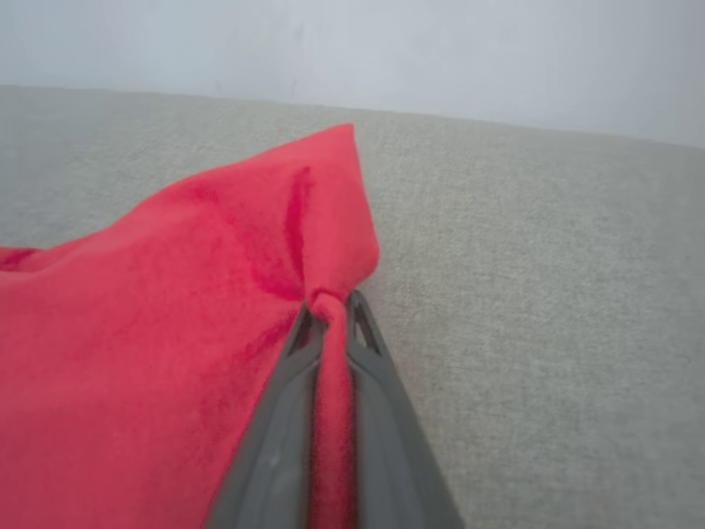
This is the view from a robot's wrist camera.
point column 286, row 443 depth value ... 2.4 inches.
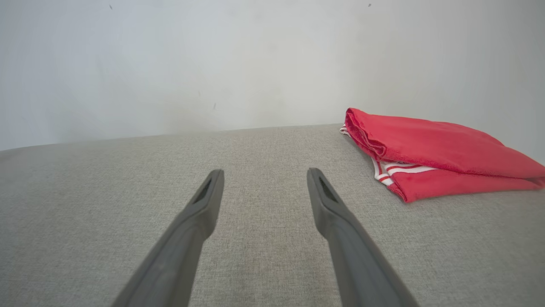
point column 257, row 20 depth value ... 18.1 inches.
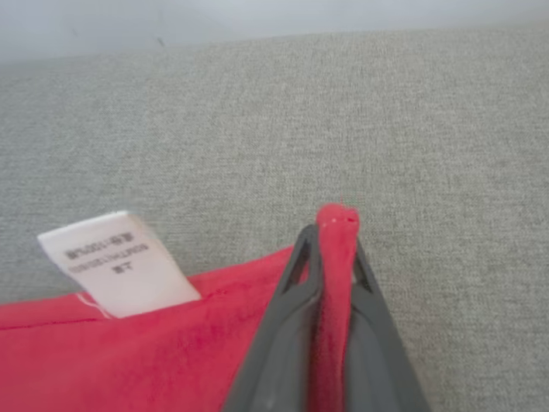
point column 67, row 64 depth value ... 10.1 inches.
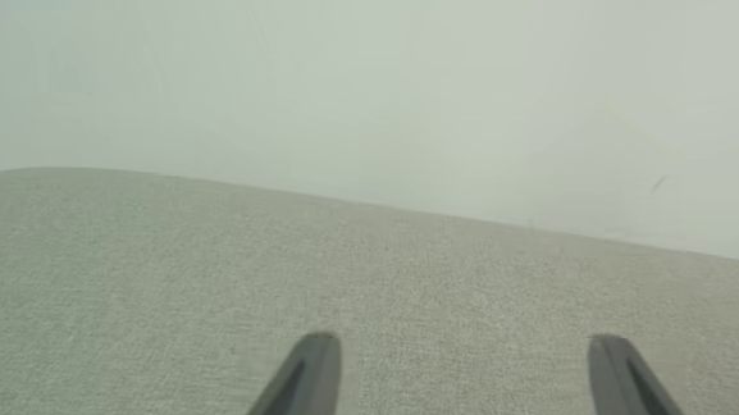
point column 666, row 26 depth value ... 22.2 inches.
